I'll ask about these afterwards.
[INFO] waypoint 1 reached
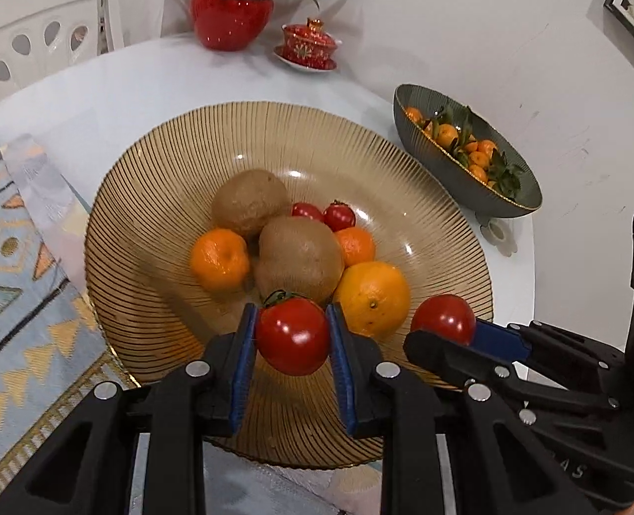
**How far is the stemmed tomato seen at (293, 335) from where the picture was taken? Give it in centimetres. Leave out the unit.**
10

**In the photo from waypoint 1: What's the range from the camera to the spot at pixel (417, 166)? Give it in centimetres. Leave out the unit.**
26

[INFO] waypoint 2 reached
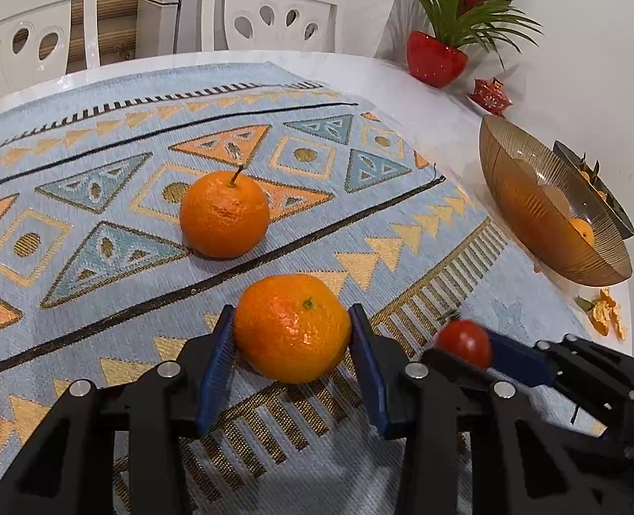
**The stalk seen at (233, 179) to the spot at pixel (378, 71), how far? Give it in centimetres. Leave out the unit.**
57

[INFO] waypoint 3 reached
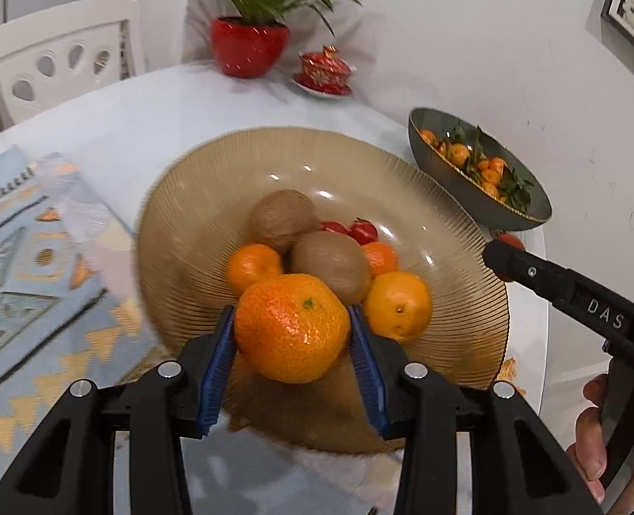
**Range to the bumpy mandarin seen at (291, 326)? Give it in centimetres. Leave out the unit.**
10

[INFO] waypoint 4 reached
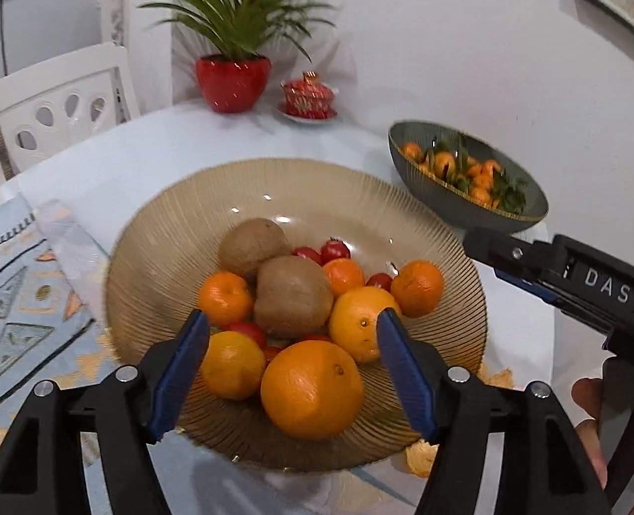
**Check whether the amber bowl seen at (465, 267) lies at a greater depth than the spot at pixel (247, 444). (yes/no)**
yes

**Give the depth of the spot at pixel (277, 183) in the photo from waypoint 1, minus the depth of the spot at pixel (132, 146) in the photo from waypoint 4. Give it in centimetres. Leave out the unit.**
-19

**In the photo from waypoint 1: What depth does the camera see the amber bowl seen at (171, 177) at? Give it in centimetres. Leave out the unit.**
20

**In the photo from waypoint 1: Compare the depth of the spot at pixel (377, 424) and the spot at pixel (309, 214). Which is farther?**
spot at pixel (309, 214)

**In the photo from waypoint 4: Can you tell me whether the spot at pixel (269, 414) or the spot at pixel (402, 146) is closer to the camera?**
spot at pixel (269, 414)

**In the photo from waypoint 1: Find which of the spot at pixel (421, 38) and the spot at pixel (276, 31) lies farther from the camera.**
spot at pixel (276, 31)

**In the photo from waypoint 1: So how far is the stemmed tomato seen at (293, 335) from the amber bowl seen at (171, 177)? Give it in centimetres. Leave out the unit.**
16

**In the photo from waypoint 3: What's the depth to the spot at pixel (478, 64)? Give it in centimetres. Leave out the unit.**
41

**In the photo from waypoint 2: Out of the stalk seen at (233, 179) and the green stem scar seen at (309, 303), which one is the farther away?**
stalk

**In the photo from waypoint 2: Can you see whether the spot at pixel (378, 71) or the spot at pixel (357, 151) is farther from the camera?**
spot at pixel (378, 71)

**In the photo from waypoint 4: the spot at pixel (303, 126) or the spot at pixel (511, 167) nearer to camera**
spot at pixel (511, 167)

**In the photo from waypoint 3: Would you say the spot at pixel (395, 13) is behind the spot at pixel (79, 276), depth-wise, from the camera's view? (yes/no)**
yes

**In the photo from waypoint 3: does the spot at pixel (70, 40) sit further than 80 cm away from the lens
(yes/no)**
no

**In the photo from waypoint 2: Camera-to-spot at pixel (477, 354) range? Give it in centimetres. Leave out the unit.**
12

